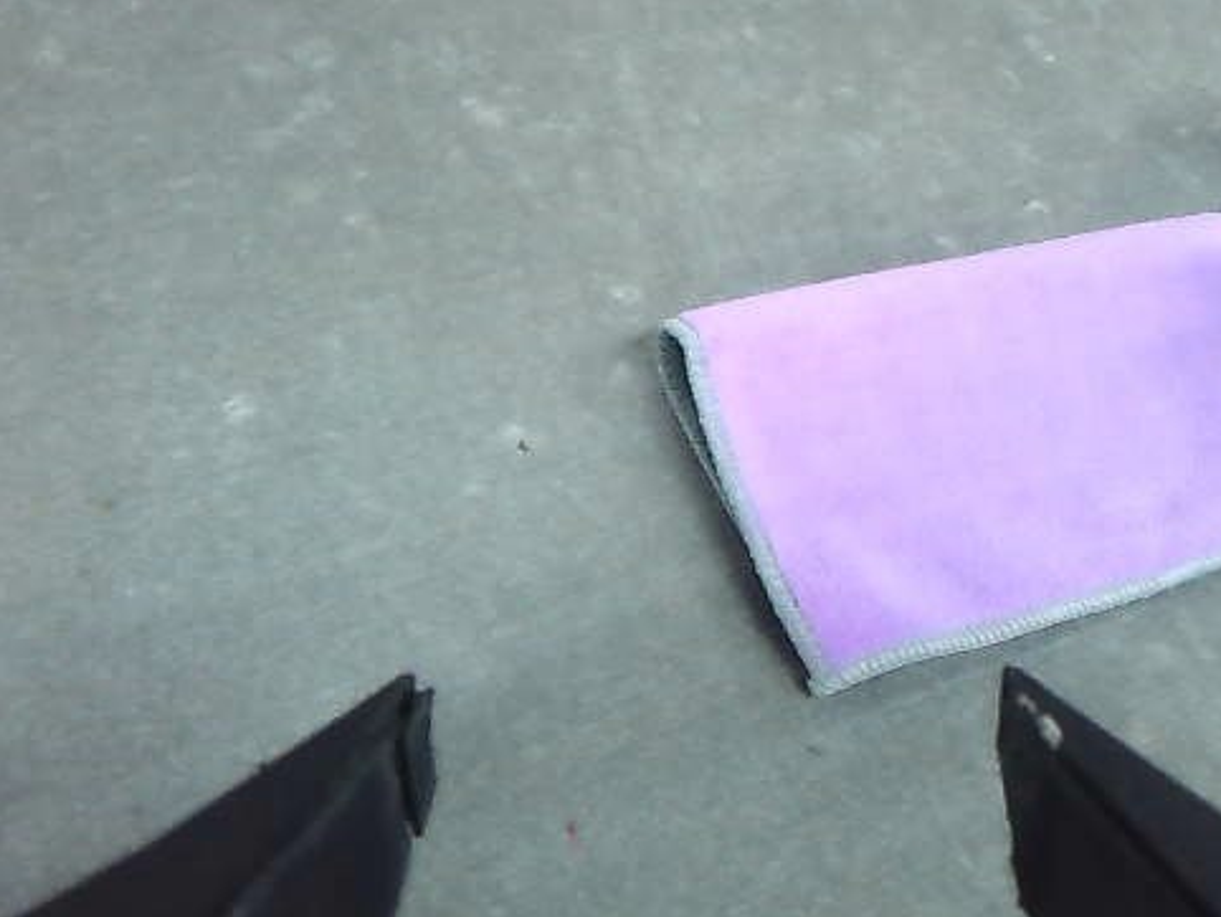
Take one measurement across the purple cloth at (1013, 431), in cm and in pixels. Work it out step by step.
Actual size: about 12.9 cm
Edges: (961, 260), (1070, 616)
Size in the image = sqrt((1070 - 961)^2 + (616 - 260)^2) = 372 px
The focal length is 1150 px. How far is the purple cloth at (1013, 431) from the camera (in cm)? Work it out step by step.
Distance = focal length * actual size / size in the image = 1150 * 12.9 / 372 = 39.9 cm
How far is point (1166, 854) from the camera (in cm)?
9.0
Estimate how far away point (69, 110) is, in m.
0.377
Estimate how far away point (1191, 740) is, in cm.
34.4
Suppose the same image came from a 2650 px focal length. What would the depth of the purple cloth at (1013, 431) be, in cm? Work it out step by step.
Distance = focal length * actual size / size in the image = 2650 * 12.9 / 372 = 91.9 cm
